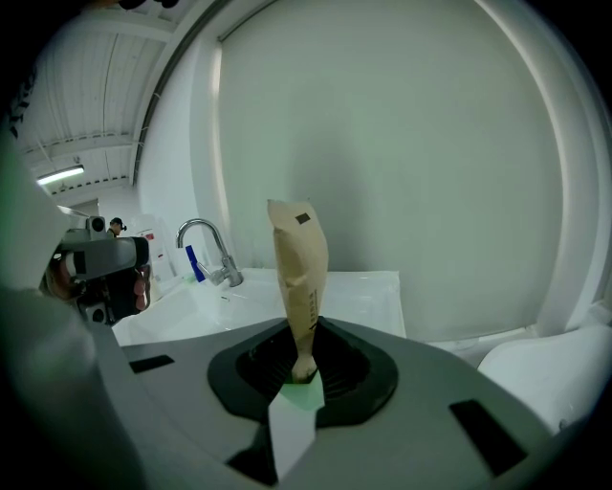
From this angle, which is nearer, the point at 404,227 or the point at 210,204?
the point at 404,227

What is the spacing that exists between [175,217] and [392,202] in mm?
1205

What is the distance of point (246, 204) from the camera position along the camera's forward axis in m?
0.63

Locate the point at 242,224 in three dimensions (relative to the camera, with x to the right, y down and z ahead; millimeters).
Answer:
(-323, -105, 678)

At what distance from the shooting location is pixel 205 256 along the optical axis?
64.6cm

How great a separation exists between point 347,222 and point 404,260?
0.740ft

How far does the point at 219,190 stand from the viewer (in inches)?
26.31

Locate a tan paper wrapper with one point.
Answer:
(298, 269)

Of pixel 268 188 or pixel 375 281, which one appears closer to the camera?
pixel 375 281

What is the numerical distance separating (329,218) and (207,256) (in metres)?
0.60

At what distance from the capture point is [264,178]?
0.55 metres

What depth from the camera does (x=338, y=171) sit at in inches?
16.90

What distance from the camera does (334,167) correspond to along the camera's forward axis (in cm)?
43.0

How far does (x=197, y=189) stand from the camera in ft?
1.85

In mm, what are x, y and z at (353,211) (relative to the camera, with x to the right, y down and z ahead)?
(148, -109, 447)

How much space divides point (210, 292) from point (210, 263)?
209 mm

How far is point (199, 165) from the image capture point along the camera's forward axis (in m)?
0.56

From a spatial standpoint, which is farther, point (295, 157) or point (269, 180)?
point (269, 180)
